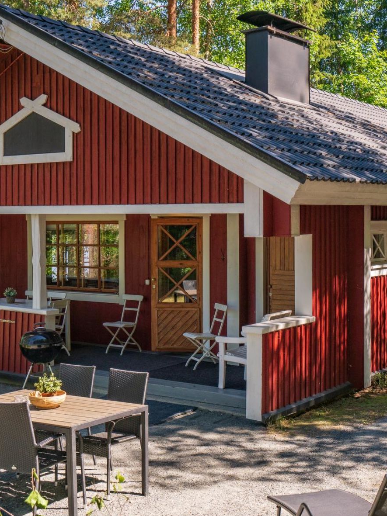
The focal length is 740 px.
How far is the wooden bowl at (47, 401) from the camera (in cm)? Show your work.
Edges: (28, 396), (67, 395)
True span ≈ 31.1 cm
Span in the image = sqrt((67 - 28)^2 + (396 - 395)^2) = 39 px
Distance from the camera = focal length * true span / span in the image = 740 * 31.1 / 39 = 590.1 cm
